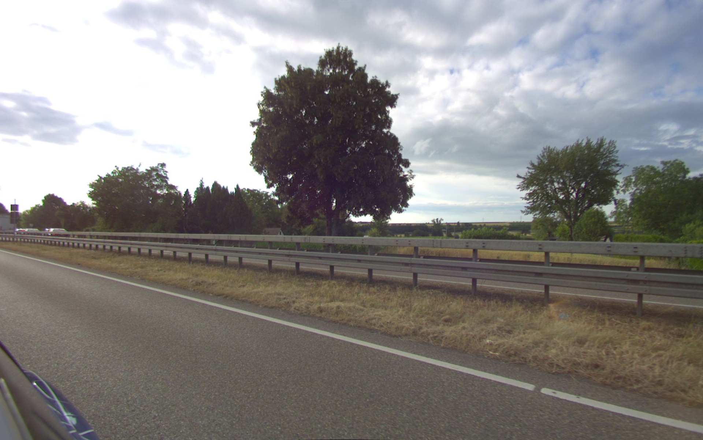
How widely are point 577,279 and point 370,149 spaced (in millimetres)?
22494

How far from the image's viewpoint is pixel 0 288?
896cm

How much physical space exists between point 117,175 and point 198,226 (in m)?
16.8

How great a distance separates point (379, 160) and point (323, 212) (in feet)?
33.6

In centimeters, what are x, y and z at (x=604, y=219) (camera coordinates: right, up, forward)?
(2720, -11, 3848)

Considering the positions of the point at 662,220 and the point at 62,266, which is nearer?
the point at 62,266

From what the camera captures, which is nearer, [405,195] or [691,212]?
[405,195]

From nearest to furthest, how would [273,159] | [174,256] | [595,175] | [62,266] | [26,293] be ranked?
[26,293] → [62,266] → [174,256] → [273,159] → [595,175]

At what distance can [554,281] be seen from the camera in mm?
6127

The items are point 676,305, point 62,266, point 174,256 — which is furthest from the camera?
point 174,256

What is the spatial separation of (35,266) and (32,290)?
23.9ft

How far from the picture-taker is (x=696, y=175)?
5140 cm

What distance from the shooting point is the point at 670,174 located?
5257cm

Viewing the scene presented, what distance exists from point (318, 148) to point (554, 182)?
1626 inches

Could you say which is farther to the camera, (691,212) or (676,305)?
(691,212)

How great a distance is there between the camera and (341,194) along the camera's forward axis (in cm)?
2284

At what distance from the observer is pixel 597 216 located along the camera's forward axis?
128 feet

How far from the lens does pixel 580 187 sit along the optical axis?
52.3 meters

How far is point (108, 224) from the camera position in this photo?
5733 centimetres

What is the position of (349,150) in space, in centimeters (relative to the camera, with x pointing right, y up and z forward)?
(21, 439, 2433)

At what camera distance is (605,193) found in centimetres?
4686

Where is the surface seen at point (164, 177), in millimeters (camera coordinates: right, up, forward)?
(-25789, 5675, 51929)

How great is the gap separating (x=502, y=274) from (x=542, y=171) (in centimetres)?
5280
